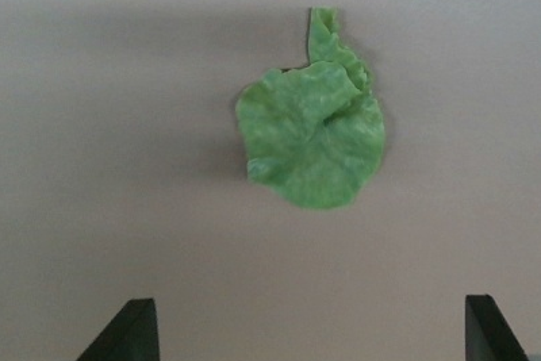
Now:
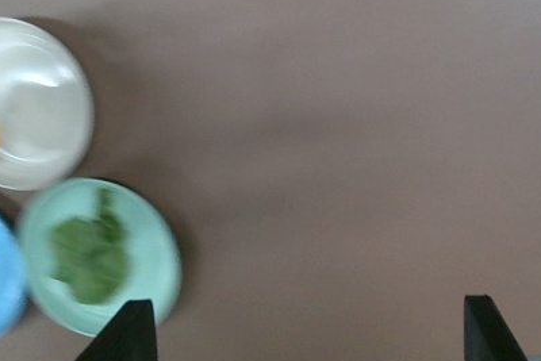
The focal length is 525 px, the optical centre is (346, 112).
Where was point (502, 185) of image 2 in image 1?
[117, 219]
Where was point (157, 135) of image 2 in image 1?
out of view
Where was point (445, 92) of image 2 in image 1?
[52, 82]
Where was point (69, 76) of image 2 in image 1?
out of view
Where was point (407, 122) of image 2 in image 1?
out of view
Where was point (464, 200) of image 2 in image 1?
[66, 228]
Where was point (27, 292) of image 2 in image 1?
out of view
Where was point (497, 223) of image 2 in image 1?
[106, 264]
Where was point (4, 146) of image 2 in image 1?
out of view
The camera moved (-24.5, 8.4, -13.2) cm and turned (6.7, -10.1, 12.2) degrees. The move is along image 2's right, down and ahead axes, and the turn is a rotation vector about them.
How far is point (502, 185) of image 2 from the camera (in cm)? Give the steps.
Same point in image 1: (117, 219)
Lens distortion: small
Without the rotation = (117, 219) rotated by (-6.7, 10.1, -12.2) degrees = (247, 313)
Parallax in x = 247 - 502 = -255 px
Pixels from centre = 247 - 346 = -99 px
Depth = (focal length * move right - pixels from centre * move ahead) / parallax = (525 * (-24.5) - (-99) * (-13.2)) / (-255) = (-12862.5 - 1306.8) / (-255) = -14169.3 / (-255) = 55.6 cm
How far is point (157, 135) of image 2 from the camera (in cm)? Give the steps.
Same point in image 1: out of view, so can't triangulate
Estimated depth: about 59.9 cm
